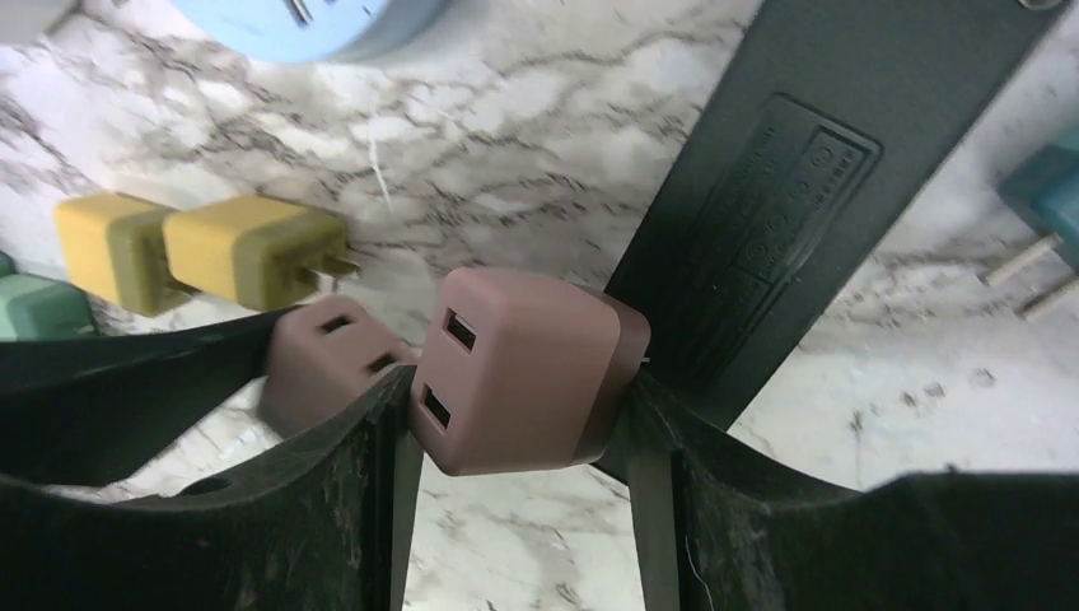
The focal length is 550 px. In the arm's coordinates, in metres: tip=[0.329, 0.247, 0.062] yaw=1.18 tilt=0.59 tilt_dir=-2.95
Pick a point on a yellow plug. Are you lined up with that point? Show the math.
Yellow plug: at (106, 222)
Going straight down, the gripper lands at: (523, 378)
Gap right in the image: about -0.182 m
Gap up in the image: about 0.026 m
Image right, in the arm's axes = (cos(yaw), sin(yaw)) = (cos(1.18), sin(1.18)) = (0.381, 0.925)
Image up, in the arm's axes = (-sin(yaw), cos(yaw)) = (-0.925, 0.381)
Move = gap right * image right + gap up * image up = -0.182 * (0.381, 0.925) + 0.026 * (-0.925, 0.381) = (-0.093, -0.158) m
New position = tip + move = (0.329, 0.247) + (-0.093, -0.158) = (0.236, 0.089) m
Distance to move = sqrt((-0.093)^2 + (-0.158)^2) = 0.183 m
Lined up (within 0.02 m)? 0.183 >= 0.02, so no
